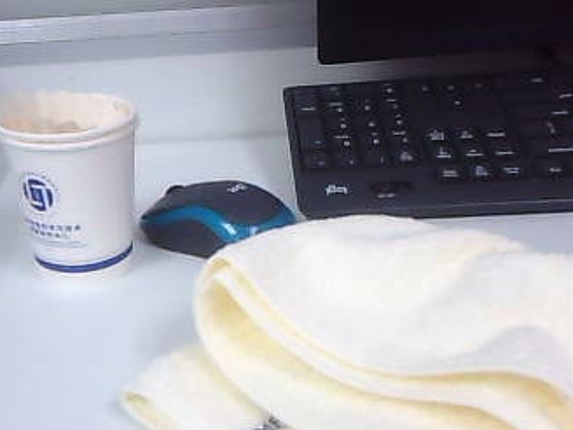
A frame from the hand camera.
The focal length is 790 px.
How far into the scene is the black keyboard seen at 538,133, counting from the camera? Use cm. 54.4 cm or so.
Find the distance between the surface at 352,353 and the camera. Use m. About 0.316 m.
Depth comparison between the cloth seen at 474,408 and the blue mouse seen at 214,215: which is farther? The blue mouse lies farther out.
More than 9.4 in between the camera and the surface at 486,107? yes
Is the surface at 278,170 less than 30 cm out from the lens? no
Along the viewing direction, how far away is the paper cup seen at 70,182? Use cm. 39.0 cm, roughly.
